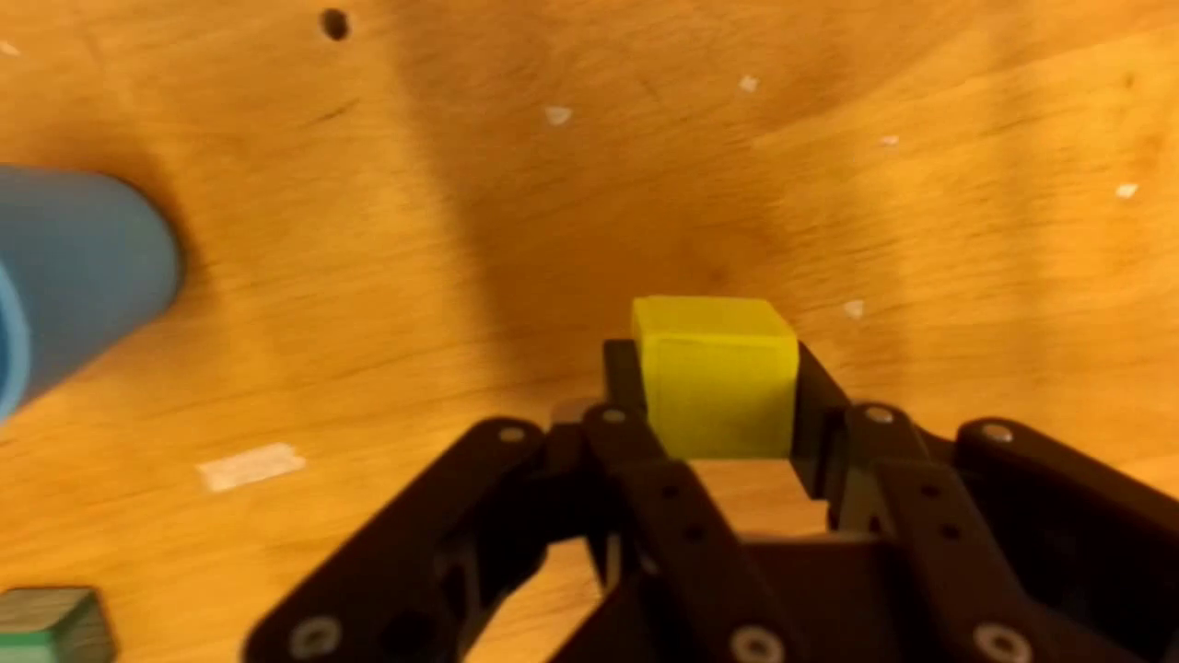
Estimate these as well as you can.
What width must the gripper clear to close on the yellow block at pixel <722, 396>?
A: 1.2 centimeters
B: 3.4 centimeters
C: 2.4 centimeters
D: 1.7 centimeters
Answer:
B
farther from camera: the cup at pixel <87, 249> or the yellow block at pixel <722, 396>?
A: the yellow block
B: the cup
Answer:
B
